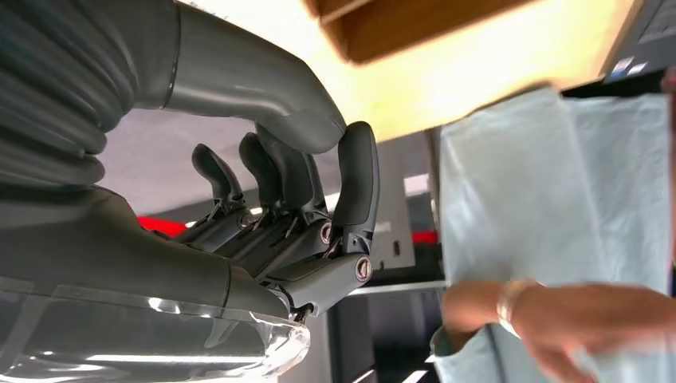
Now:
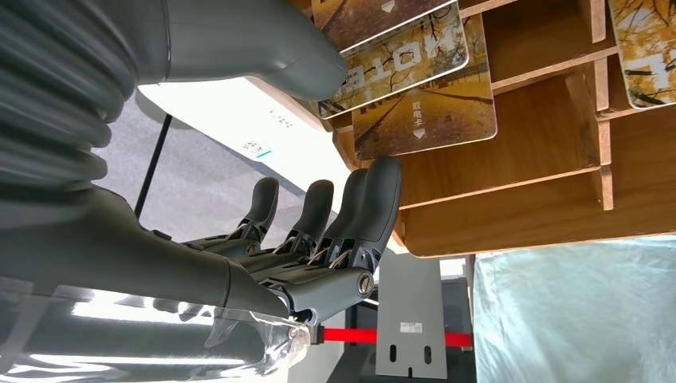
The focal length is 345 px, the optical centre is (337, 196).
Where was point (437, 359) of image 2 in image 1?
[405, 250]
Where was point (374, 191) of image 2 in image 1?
moved
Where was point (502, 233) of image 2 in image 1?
[429, 26]
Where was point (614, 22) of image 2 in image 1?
out of view
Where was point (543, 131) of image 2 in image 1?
out of view
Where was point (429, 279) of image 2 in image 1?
[393, 183]
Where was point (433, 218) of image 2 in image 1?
[370, 30]
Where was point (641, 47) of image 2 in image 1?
out of view
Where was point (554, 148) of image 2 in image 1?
out of view
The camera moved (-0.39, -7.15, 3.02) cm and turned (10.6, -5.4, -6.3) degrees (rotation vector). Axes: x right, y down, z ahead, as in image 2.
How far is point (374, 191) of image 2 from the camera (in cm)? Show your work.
In image 1: it moved, so can't triangulate
Depth by eye ≈ 14.3 cm
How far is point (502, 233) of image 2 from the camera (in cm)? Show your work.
In image 1: (429, 26)
Lens distortion: small
With the camera's turn undone = (429, 26) rotated by (-10.6, 5.4, 6.3) degrees = (472, 108)
Disparity in y = 108 - 233 = -125 px
Pixels from centre = 108 - 196 = -88 px
Depth = (focal length · move down - pixels from centre · move ahead) / disparity = (345 · (-7.15) - (-88) · 3.02) / (-125) = (-2466.75 - (-265.76)) / (-125) = -2200.99 / (-125) = 17.6 cm
